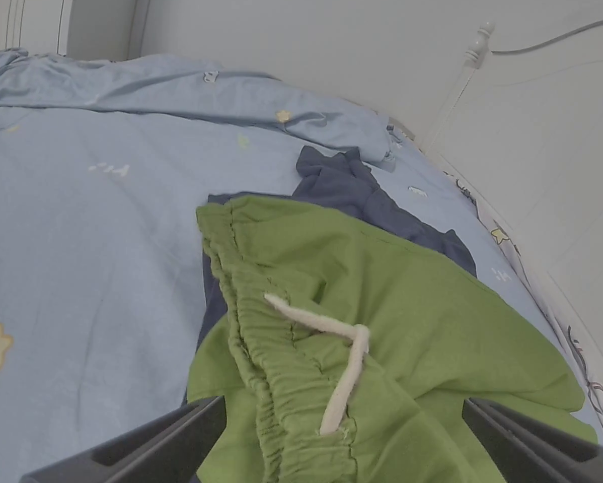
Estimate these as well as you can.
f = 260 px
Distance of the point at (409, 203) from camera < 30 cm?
No.

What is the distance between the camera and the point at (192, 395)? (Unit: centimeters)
12.0

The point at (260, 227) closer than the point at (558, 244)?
Yes.

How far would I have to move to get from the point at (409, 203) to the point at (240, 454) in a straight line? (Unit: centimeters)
45.9

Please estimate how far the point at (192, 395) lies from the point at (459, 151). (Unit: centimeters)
89.8

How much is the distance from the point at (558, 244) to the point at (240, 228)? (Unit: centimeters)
55.7

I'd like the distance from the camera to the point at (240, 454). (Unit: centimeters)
10.4

